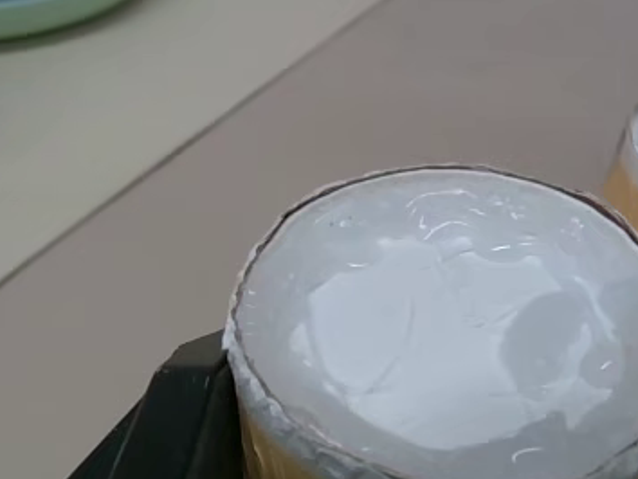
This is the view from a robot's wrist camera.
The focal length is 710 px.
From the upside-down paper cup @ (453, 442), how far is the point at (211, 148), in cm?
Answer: 25.1 cm or so.
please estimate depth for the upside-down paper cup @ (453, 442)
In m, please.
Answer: It's 0.067 m away.
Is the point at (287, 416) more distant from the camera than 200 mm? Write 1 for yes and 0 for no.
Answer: 0
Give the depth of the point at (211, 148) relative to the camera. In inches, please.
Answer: About 12.0 in.
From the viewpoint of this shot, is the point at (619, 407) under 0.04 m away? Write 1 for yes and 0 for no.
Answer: 0
